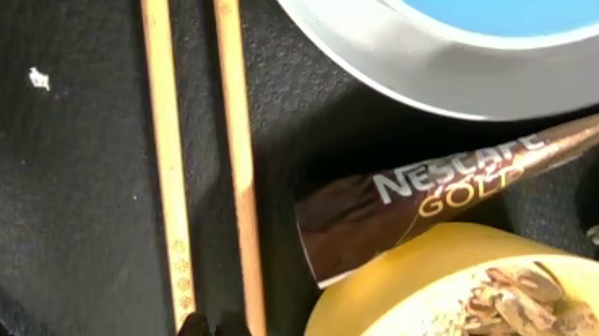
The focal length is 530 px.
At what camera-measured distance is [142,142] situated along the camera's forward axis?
0.16 metres

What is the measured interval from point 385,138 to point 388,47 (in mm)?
33

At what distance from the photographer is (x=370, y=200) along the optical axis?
162mm

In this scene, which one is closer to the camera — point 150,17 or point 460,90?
point 150,17

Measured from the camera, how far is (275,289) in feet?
0.64

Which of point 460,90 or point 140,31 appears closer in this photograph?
point 140,31

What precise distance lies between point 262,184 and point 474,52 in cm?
8.1

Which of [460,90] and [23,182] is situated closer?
[23,182]

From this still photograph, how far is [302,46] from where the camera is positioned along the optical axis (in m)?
0.17

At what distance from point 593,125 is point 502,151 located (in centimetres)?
3.4

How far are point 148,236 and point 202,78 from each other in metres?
0.06

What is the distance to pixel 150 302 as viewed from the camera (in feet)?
0.60

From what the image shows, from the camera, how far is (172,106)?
158 mm

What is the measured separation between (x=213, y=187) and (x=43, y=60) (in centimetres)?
6.7

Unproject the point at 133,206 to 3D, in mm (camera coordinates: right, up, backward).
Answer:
(-55, -13, -170)

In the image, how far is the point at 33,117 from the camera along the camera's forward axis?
0.494 feet

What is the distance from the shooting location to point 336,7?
15.4cm

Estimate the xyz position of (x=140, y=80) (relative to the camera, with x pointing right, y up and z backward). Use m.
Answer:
(-0.049, 0.027, -0.156)

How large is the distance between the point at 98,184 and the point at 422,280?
0.335 feet

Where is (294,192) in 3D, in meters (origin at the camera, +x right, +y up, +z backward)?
(-0.002, -0.008, -0.184)

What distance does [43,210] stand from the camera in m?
0.16
